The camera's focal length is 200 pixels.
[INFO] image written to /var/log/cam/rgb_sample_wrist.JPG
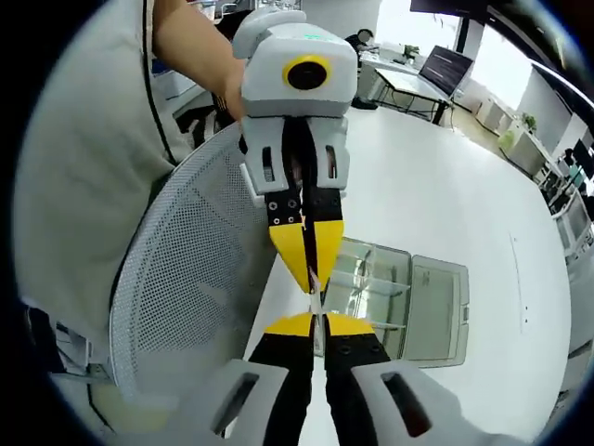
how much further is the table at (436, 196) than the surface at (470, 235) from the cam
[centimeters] 5.4 cm.
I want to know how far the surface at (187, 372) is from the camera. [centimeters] 18.3 cm.
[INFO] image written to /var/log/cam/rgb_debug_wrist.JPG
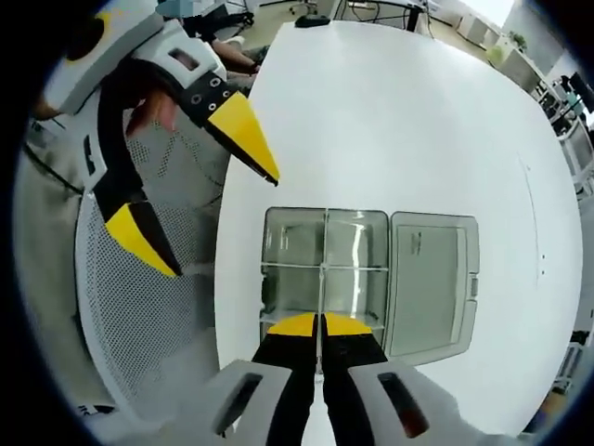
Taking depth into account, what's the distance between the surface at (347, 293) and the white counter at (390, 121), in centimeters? 24.5 cm.
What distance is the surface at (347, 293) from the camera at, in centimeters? 20.5 cm.
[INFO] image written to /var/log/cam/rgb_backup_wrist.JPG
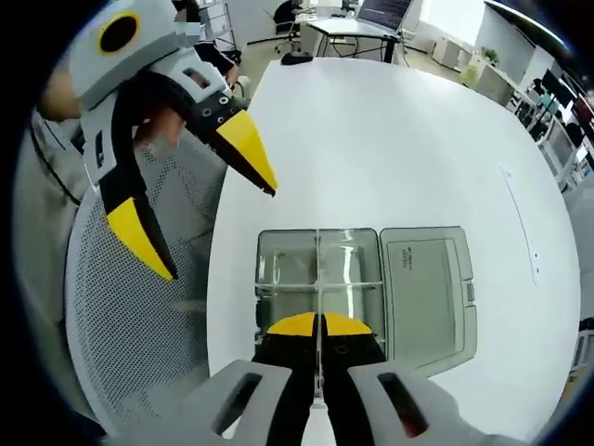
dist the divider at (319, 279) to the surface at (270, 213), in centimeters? 10.4 cm.
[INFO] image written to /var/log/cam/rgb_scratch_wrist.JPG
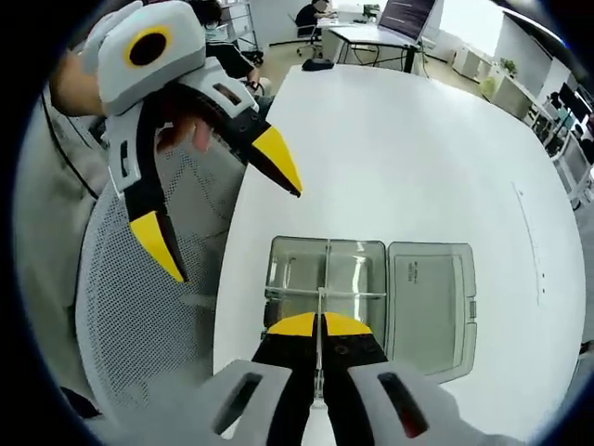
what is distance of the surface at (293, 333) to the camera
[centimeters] 8.2 cm.
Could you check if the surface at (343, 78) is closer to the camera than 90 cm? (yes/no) Yes.
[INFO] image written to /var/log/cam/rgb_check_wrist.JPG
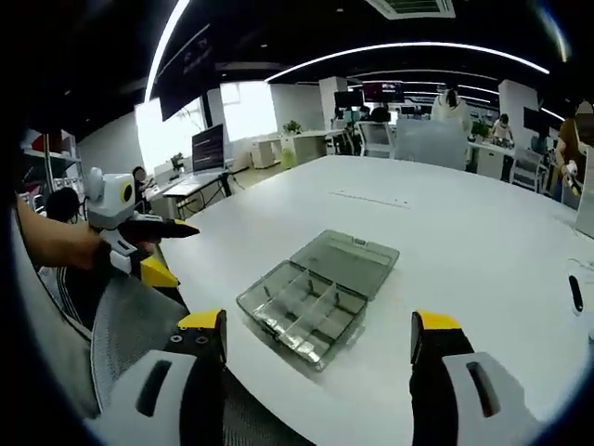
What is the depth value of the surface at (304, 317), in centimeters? 22.8 cm.
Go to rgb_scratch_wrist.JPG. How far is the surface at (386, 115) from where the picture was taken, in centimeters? 34.6 cm.
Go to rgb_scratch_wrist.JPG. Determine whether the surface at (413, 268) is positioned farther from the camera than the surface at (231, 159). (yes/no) No.
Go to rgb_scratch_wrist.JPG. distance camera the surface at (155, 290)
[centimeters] 19.1 cm.
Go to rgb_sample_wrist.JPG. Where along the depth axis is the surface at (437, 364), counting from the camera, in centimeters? 17.4 cm.
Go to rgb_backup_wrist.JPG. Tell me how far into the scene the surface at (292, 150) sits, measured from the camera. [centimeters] 28.8 cm.
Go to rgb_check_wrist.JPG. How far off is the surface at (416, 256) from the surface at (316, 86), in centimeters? 697.6 cm.
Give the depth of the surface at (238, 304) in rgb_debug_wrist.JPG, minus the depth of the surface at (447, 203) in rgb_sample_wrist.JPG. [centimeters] -15.8 cm.
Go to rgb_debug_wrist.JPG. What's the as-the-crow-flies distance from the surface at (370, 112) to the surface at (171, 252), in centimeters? 29.6 cm.
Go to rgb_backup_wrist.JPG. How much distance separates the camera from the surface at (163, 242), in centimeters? 8.1 cm.
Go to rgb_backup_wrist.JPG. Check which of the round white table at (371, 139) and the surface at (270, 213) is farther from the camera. The round white table at (371, 139).
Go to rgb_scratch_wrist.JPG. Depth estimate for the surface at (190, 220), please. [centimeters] 24.0 cm.
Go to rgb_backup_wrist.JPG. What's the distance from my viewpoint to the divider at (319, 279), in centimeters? 21.0 cm.
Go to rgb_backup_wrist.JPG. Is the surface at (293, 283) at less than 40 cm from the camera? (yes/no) Yes.
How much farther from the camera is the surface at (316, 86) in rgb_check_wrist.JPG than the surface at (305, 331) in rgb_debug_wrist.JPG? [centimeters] 535.7 cm.
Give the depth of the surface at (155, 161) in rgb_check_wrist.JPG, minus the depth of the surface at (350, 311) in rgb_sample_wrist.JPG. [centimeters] 262.0 cm.
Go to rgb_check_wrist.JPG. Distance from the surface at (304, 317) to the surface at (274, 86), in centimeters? 603.3 cm.
